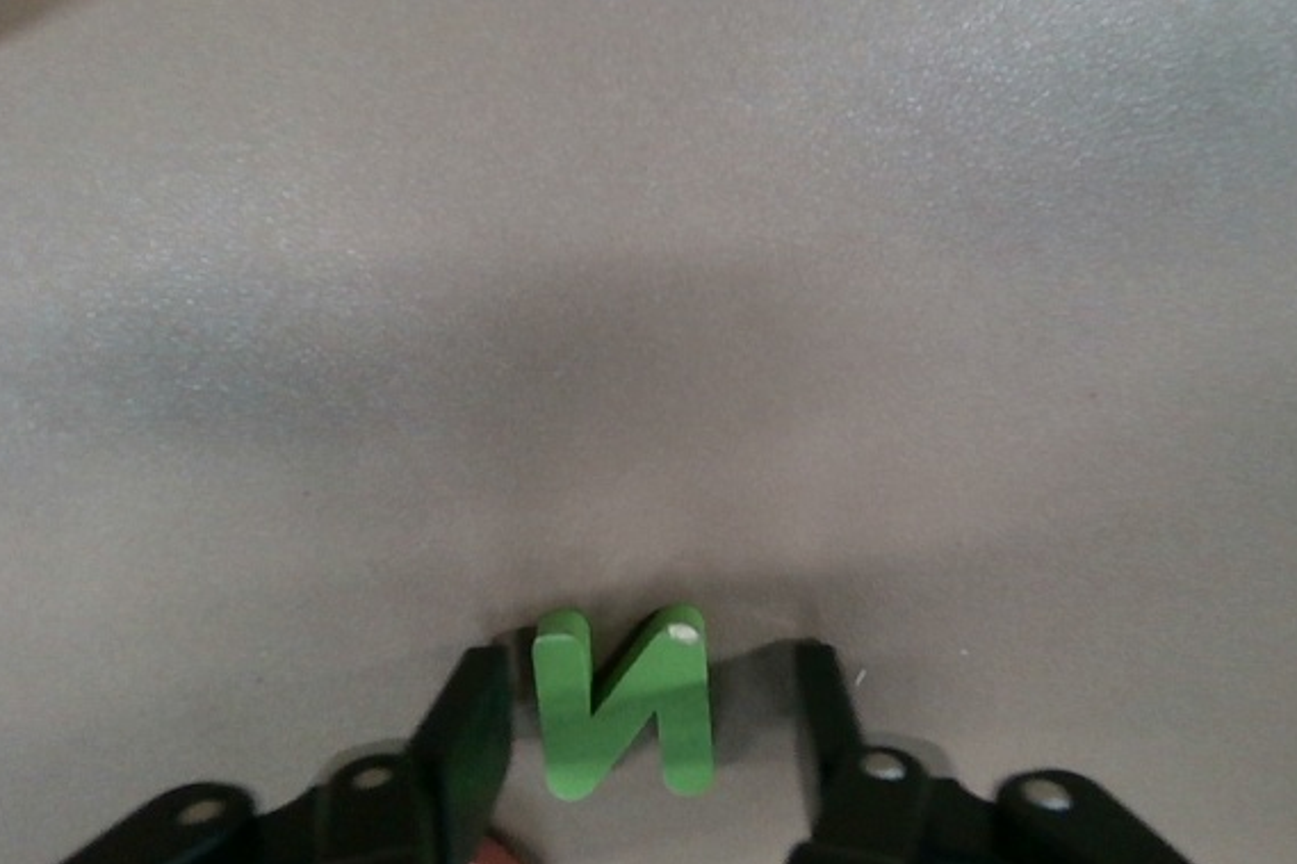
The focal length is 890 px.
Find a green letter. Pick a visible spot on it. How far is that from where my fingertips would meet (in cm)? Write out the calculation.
Where the fingertips would meet: pixel (649, 687), depth ~ 16.4 cm
Green letter: pixel (659, 680), depth ~ 14.8 cm
Forward = object depth - fingertip depth = 14.8 - 16.4 = -1.6 cm
Right of the fingertips ~ 0.3 cm
Down from the fingertips ~ -0.7 cm
Distance = sqrt(forward**2 + right**2 + down**2) = sqrt((-1.6)**2 + 0.3**2 + (-0.7)**2) = 1.8 cm
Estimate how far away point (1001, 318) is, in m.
0.145
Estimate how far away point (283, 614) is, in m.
0.156
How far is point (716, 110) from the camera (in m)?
0.140
